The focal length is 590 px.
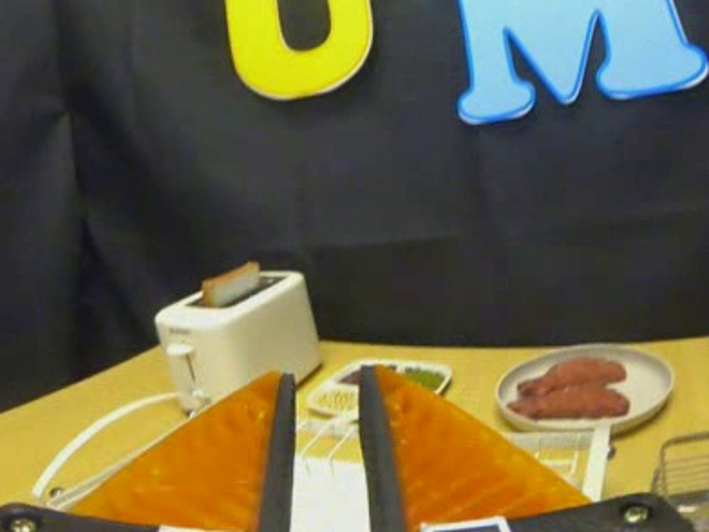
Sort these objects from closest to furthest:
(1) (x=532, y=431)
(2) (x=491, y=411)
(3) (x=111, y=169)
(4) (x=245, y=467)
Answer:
1. (4) (x=245, y=467)
2. (1) (x=532, y=431)
3. (2) (x=491, y=411)
4. (3) (x=111, y=169)

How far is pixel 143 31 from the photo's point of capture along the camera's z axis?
3.281ft

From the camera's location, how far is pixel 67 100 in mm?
1093

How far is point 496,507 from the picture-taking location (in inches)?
3.65

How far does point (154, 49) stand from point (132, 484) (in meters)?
1.08

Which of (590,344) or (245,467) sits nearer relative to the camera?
(245,467)

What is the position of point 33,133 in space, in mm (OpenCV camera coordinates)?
(-644, -277, 1035)

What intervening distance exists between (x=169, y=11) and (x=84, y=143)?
1.200ft

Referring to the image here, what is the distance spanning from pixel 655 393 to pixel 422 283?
0.41m

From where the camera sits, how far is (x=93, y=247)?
3.857 ft

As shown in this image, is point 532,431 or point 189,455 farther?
point 532,431

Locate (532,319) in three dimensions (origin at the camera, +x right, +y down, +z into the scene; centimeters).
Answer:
(25.3, 9.6, 82.5)

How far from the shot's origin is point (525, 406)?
2.008ft

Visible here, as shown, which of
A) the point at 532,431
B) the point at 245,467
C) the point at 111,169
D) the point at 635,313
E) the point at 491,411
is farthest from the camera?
the point at 111,169

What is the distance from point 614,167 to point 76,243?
39.70 inches

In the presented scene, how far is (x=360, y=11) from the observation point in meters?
0.82

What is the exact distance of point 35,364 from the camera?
1.08 metres

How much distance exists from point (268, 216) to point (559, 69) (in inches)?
20.93

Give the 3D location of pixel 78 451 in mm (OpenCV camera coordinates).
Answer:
(-322, 277, 639)

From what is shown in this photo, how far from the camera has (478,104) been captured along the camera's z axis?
0.79 metres

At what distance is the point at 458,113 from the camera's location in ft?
2.64

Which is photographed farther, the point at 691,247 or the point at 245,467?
the point at 691,247

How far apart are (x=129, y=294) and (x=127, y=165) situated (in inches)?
11.98
